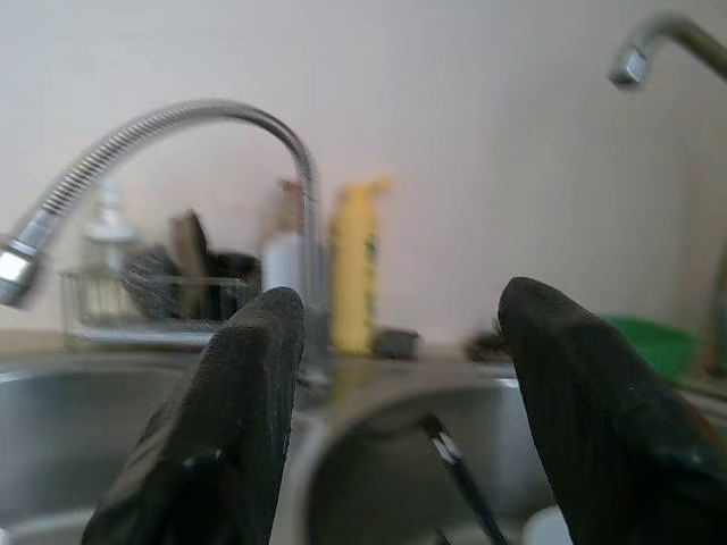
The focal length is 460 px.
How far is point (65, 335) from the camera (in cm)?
53.6
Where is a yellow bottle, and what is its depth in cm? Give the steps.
Location: (354, 267)
Edges: (344, 352), (362, 183)
Size in the image = sqrt((362 - 344)^2 + (352 - 183)^2) = 170 px
Real size: about 18.8 cm
Distance from the camera = focal length * real size / size in the image = 460 * 18.8 / 170 = 50.9 cm
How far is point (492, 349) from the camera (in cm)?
51.1
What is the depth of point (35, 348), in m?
0.502
